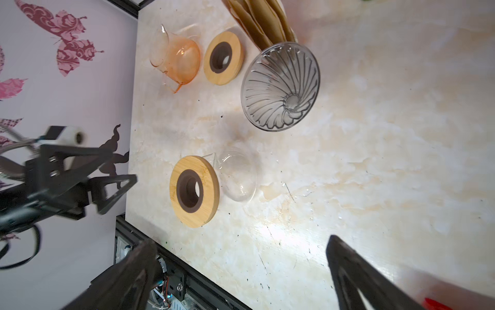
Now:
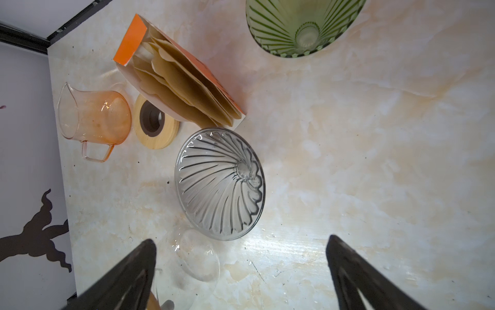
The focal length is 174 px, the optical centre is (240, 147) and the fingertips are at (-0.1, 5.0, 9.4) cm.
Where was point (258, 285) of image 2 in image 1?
[287, 203]
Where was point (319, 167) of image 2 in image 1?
[363, 99]
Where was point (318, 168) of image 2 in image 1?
[362, 99]
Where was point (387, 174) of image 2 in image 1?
[430, 103]
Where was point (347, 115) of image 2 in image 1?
[399, 52]
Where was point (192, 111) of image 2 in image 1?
[261, 41]
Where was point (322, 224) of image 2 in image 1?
[358, 149]
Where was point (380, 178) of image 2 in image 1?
[422, 107]
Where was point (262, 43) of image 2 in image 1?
out of view
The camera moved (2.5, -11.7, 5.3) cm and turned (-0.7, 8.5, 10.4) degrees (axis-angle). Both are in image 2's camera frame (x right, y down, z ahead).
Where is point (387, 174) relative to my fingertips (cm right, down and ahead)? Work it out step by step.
Match in image 1: (430, 103)
Lens distortion: small
Without the rotation = (430, 103) rotated by (0.7, -8.5, -10.4) degrees = (372, 79)
Parallax in y = 79 − 174 = -95 px
Pixels from centre = 79 − 147 = -68 px
Depth = (focal length × move down − pixels from centre × move ahead) / parallax = (174 × (-11.7) − (-68) × 5.3) / (-95) = (-2035.8 − (-360.4)) / (-95) = -1675.4 / (-95) = 17.6 cm
Right of the camera ≈ 15.0 cm
Down from the camera ≈ 2.6 cm
Offset = (right, down, depth) − fingertips = (15.0, 2.6, 17.6) − (-0.1, 5.0, 9.4) = (15.1, -2.4, 8.2) cm
Would closing now pinch that exact spot? no
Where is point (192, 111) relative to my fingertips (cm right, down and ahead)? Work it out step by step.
Match in image 1: (261, 41)
Lens distortion: small, but non-square pixels can throw off triangulation
Depth by eye ≈ 21.7 cm
Right of the camera ≈ -6.0 cm
Down from the camera ≈ -4.1 cm
Offset = (right, down, depth) − fingertips = (-6.0, -4.1, 21.7) − (-0.1, 5.0, 9.4) = (-5.9, -9.1, 12.3) cm
Would closing now pinch that exact spot? no
